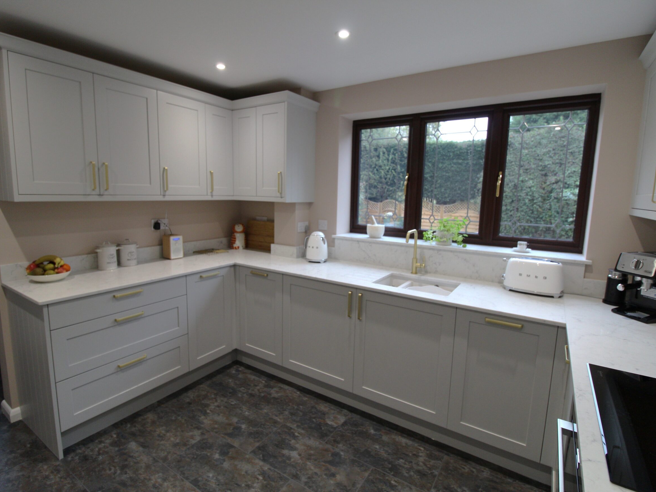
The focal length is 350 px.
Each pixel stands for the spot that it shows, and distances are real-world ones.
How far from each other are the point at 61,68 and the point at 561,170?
3292 mm

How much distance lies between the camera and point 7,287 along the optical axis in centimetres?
213

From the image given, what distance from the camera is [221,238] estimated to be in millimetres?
3613

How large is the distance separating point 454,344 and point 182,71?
110 inches

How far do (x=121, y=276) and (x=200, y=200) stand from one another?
42.9 inches

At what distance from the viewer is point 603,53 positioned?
2026 mm

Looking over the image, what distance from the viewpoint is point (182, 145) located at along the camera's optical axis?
2.81 metres

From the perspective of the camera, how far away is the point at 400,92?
272 centimetres

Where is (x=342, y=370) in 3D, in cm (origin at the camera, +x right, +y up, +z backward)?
(10, -88, -246)

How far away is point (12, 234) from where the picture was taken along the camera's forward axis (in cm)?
221

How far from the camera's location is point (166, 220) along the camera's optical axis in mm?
3096

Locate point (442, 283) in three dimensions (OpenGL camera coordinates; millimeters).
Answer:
(832, -276, -2520)

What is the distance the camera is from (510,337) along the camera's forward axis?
71.8 inches

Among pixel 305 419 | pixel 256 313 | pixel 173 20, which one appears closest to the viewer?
pixel 173 20

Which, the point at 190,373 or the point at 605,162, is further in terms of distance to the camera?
the point at 190,373

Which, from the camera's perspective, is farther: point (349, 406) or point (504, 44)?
point (349, 406)

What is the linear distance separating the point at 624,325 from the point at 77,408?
300 centimetres

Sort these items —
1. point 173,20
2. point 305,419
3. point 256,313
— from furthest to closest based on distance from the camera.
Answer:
point 256,313
point 305,419
point 173,20

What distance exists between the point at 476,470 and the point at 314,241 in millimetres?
1925

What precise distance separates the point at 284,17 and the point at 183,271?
1.79 metres

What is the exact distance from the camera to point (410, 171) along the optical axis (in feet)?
9.71

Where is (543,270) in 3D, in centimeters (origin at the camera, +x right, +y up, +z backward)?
(131, -15, -209)

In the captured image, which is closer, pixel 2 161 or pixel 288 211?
pixel 2 161
